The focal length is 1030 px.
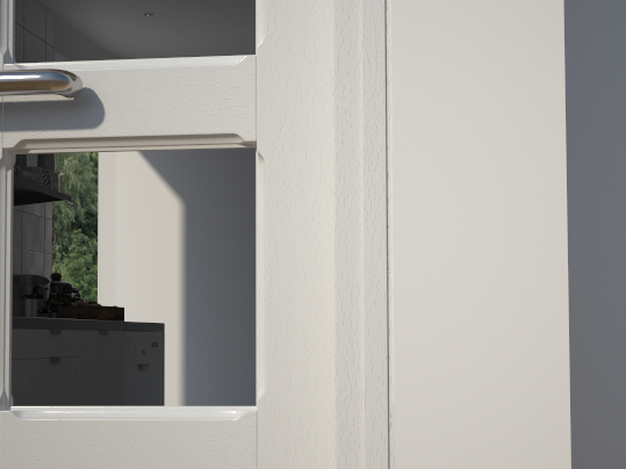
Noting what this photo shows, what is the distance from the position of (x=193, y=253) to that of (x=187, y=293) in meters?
0.26

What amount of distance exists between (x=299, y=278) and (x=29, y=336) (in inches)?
117

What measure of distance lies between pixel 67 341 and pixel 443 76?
11.2ft

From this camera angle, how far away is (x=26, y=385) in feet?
13.0

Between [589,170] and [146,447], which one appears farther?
[589,170]

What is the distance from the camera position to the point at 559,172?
1.17m

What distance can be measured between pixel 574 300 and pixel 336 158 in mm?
390

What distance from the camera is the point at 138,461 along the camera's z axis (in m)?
1.28

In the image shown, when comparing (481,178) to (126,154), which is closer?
(481,178)

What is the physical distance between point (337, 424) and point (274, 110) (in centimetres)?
39

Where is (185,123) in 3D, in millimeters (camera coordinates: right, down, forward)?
(-158, -138, 1307)

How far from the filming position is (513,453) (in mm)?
1144

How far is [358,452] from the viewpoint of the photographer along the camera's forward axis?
118 centimetres

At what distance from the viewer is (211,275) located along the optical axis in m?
6.64

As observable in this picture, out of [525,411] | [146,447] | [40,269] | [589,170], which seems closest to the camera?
[525,411]

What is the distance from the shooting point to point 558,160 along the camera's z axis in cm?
117

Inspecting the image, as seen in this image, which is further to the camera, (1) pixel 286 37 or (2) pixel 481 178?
(1) pixel 286 37

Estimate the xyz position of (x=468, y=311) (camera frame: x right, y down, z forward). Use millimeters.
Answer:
(179, 88, 1169)

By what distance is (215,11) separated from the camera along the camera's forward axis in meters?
5.85

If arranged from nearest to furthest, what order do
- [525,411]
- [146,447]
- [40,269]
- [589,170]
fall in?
[525,411]
[146,447]
[589,170]
[40,269]

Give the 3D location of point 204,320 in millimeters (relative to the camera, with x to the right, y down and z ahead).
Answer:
(-687, 554, 6617)

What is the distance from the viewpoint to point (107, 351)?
4.79 m

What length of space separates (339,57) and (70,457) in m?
0.59
